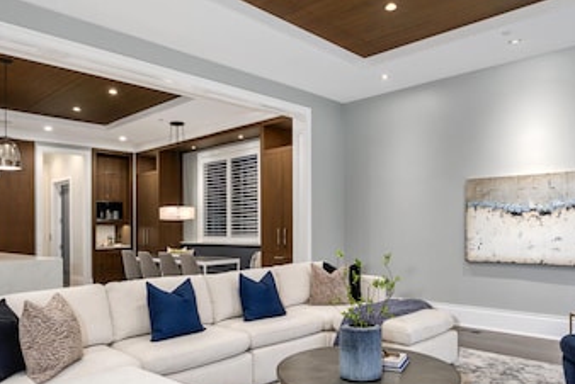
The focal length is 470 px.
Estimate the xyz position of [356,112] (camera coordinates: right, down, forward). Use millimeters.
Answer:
(1013, -1141, 7051)

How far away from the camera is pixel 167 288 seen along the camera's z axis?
366 centimetres

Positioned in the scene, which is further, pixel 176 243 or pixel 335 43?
pixel 176 243

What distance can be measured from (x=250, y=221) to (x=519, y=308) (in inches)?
178

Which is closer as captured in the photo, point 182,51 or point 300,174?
point 182,51

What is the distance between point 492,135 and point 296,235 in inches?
109

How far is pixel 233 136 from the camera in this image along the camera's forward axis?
8.12 m

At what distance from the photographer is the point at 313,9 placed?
439 cm

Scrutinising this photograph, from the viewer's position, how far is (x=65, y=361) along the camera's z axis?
2694 millimetres

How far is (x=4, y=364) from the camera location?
2476 millimetres

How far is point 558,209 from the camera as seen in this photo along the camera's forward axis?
197 inches

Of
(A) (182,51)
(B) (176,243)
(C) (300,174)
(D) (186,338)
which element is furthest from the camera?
(B) (176,243)

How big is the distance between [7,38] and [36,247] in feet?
18.0

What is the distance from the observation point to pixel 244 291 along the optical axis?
4.08 m

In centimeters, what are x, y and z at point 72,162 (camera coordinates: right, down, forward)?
(-445, -59, 983)

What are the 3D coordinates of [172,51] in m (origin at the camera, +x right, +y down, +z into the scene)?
(-1.18, -1.43, 4.98)

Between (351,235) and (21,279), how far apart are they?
428cm

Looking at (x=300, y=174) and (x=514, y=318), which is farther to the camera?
(x=300, y=174)

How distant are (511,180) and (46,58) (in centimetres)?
488

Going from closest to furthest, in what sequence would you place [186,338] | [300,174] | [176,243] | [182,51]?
[186,338]
[182,51]
[300,174]
[176,243]

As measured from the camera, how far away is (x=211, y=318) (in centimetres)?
390

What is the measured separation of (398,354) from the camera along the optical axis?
9.85 ft

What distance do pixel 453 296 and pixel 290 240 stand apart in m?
2.36
